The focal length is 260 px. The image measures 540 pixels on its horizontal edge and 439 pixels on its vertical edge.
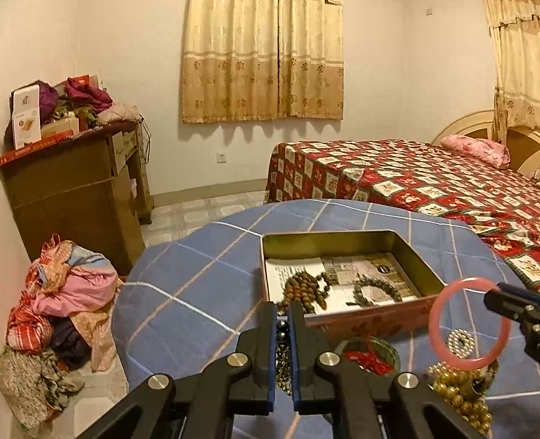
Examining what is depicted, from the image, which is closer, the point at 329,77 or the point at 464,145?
the point at 464,145

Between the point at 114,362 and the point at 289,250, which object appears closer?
the point at 289,250

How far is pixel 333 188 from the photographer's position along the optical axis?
957 mm

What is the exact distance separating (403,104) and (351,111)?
79.5cm

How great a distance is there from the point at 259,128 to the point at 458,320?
2217mm

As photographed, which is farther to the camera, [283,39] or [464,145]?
[283,39]

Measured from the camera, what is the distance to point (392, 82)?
238.5 centimetres

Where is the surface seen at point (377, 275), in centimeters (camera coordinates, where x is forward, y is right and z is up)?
(32.0, 14.5, -7.5)

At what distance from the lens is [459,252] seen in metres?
0.355

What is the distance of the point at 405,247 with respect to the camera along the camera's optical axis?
31.5 centimetres

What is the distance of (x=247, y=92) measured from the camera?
6.473 feet

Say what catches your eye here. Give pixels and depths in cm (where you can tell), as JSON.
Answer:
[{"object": "cabinet", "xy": [68, 193], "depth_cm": 82.4}, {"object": "dark metallic bead chain", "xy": [283, 355]}, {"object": "silver bead ring", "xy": [459, 342]}, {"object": "bed", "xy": [442, 188], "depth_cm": 67.1}, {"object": "pink bangle", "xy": [468, 322]}, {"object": "brown bead string", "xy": [305, 288]}]

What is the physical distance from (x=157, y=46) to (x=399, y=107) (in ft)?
8.549

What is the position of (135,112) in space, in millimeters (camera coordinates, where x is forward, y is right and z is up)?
(1293, -804, 655)

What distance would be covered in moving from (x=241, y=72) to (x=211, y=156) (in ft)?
2.593

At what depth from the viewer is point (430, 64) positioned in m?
2.039

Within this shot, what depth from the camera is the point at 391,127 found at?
263.4 centimetres

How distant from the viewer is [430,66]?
2.047m
